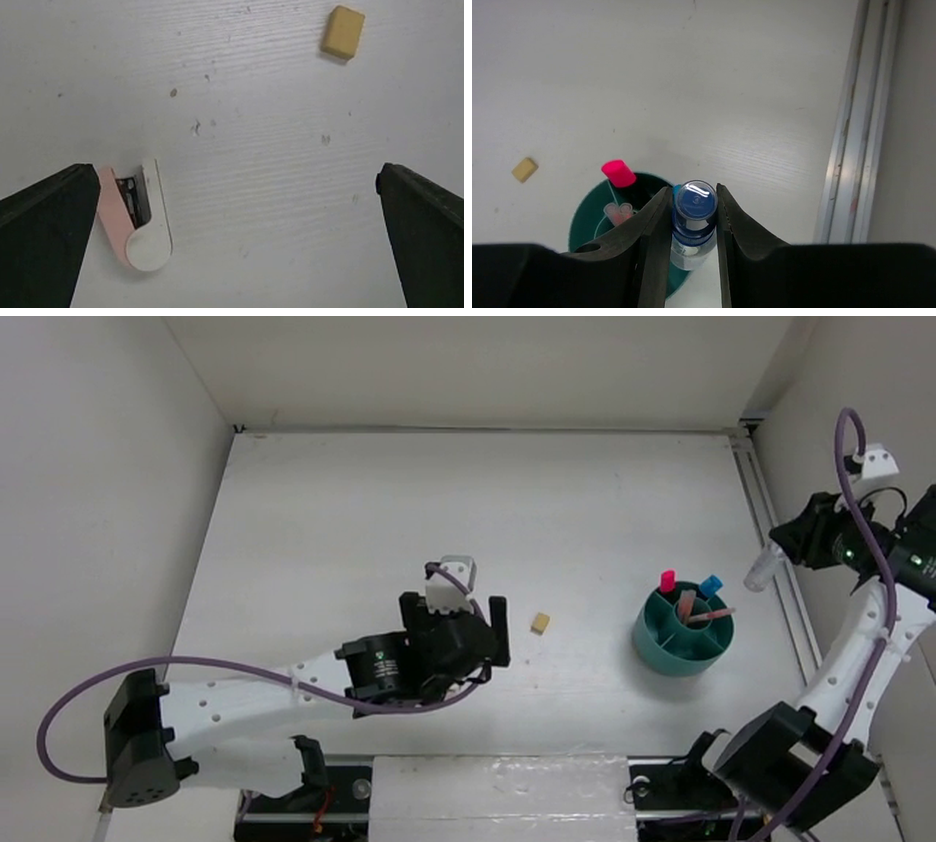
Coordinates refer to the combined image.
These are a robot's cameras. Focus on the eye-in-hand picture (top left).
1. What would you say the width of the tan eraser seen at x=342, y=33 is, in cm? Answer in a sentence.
The real-world width of the tan eraser seen at x=342, y=33 is close to 2.6 cm.
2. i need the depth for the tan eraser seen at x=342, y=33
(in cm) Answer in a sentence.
Relative to the camera, the tan eraser seen at x=342, y=33 sits at a depth of 32.9 cm.
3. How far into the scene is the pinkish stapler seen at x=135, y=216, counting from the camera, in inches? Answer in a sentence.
From the lens, the pinkish stapler seen at x=135, y=216 is about 10.8 in away.
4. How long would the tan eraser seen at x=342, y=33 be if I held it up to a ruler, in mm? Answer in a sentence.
In the real world, the longest dimension of the tan eraser seen at x=342, y=33 is about 37 mm.
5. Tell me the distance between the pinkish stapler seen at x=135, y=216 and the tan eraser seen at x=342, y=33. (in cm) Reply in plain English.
Straight-line distance, the pinkish stapler seen at x=135, y=216 to the tan eraser seen at x=342, y=33: 18.3 cm.
